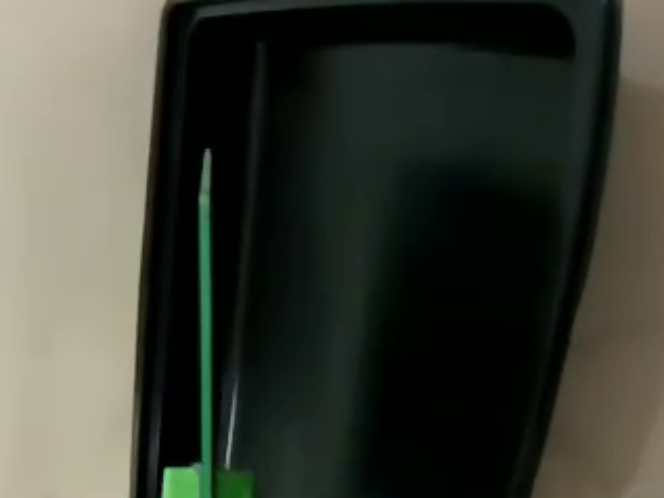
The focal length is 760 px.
between the spot at pixel (346, 469) and the spot at pixel (120, 367) which is further from camera
the spot at pixel (120, 367)
between the spot at pixel (193, 476) and the spot at pixel (126, 444) which is further from camera
the spot at pixel (126, 444)
between the spot at pixel (428, 218) and the spot at pixel (170, 180) which is further from camera
the spot at pixel (170, 180)
How far away from the viewer does the spot at pixel (292, 128) sit? Round it.
about 9 inches
Give me the direct distance from the spot at pixel (292, 128) to the spot at pixel (120, 367). Round it.
about 6 inches
